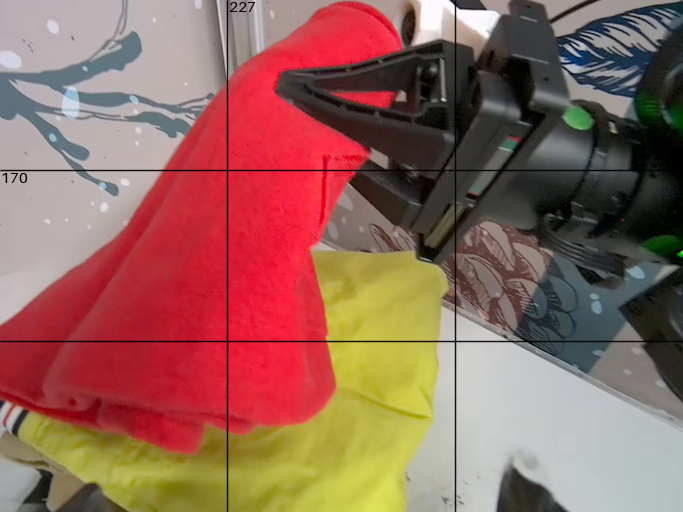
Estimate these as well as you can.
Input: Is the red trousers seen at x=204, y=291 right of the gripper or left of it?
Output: left
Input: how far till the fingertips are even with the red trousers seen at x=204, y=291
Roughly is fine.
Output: 54 millimeters
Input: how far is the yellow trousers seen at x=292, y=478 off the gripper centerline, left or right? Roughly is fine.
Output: 7 millimeters to the left
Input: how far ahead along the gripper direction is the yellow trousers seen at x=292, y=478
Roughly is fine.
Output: 97 millimeters
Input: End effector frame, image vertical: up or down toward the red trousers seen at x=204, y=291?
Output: up
